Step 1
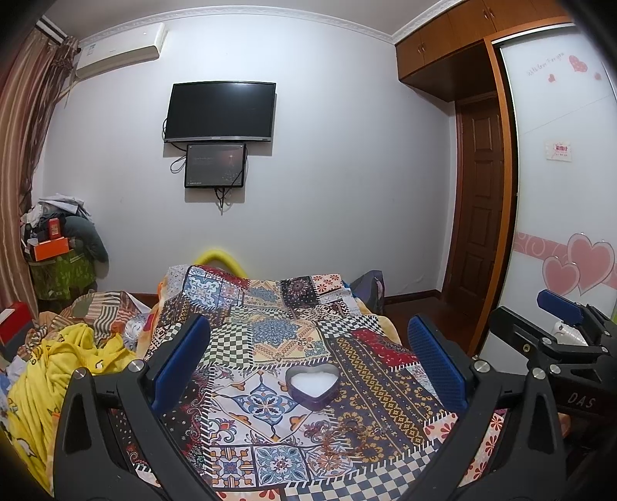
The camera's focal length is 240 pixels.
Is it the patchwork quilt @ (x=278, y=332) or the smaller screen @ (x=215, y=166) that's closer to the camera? patchwork quilt
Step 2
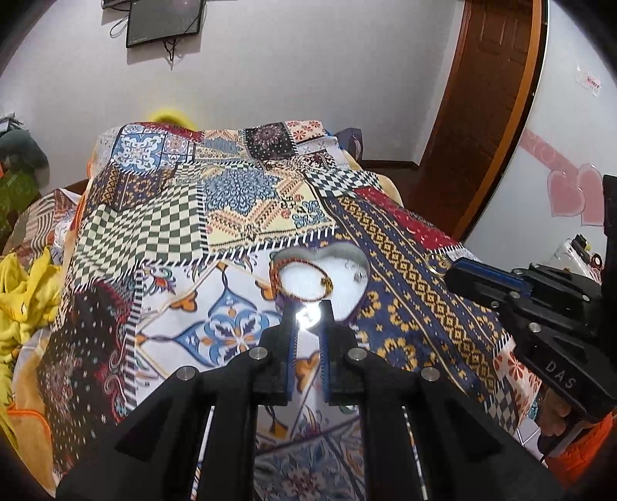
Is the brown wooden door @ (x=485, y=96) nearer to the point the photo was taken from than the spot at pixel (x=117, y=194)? No.
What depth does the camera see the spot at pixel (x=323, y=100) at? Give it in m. 1.34
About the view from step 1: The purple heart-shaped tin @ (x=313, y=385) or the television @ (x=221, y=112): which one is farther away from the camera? television
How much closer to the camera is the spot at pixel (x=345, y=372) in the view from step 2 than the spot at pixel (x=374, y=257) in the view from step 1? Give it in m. 1.85
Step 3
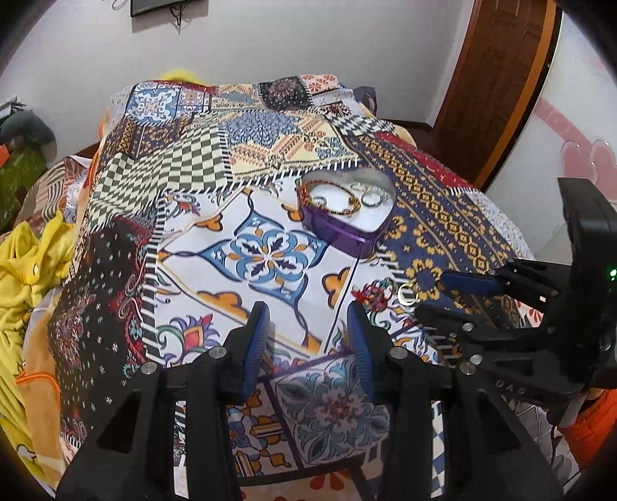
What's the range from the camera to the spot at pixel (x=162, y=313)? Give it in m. 0.13
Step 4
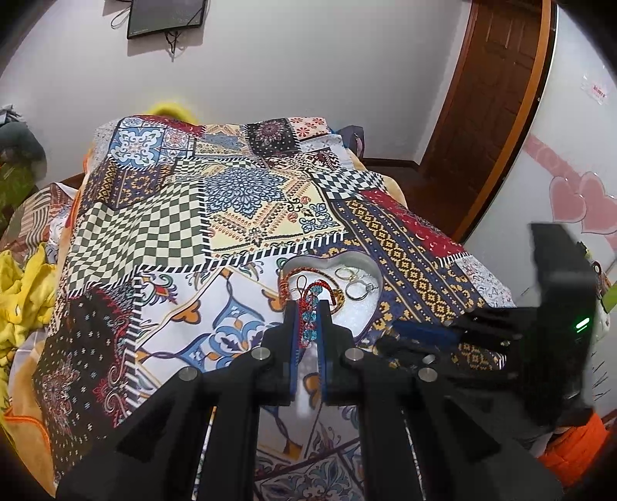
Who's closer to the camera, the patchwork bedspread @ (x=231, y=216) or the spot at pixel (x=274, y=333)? spot at pixel (x=274, y=333)
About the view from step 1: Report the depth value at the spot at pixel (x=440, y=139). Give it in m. 1.86
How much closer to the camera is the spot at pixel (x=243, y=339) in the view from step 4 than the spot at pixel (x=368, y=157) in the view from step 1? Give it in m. 1.51
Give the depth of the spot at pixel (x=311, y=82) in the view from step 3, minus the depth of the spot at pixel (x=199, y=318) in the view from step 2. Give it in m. 0.43
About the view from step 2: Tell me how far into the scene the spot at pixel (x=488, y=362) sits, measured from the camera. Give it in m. 0.18
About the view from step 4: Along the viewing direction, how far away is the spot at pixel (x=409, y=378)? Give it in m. 0.07
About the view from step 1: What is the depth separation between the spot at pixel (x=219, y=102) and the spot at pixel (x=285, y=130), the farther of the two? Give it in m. 0.24
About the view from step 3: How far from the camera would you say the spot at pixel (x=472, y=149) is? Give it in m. 1.46
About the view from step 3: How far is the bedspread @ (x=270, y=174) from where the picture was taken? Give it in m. 0.27
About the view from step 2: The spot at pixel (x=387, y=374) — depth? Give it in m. 0.07
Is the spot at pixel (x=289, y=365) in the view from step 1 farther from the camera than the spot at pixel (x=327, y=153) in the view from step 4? No.
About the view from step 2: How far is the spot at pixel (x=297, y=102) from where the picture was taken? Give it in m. 1.29
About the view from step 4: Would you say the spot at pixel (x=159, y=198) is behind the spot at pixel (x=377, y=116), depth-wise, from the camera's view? No.
